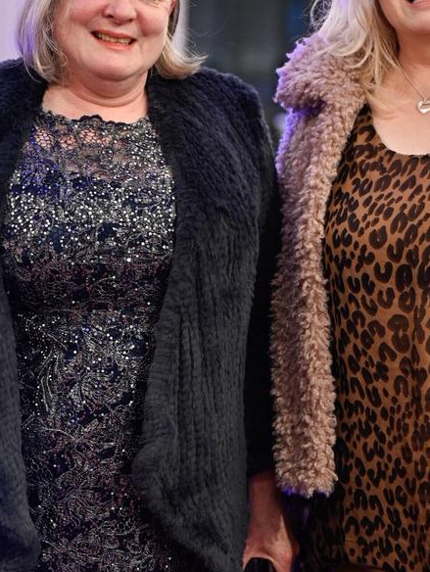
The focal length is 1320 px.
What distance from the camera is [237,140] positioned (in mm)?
2162

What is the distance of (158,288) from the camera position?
2.01 meters

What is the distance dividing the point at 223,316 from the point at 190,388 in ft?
0.42

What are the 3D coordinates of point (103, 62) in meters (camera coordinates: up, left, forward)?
(0.34, 0.17, 2.01)

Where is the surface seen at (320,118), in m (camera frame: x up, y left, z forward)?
(0.28, -0.18, 2.22)

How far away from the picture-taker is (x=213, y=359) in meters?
2.01

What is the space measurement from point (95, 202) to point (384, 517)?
68cm

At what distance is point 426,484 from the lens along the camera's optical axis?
2.02 m

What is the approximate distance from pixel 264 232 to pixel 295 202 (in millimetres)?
75

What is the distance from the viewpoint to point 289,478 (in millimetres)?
2162

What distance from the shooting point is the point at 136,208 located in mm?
1990

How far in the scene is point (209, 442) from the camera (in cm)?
200

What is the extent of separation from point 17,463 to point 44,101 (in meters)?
0.58

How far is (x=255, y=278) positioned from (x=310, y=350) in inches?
5.9

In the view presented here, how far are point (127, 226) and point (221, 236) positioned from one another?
0.15m

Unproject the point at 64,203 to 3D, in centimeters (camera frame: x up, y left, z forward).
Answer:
(12, 22, 197)

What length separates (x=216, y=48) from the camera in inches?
371

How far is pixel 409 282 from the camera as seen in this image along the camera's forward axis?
6.63ft
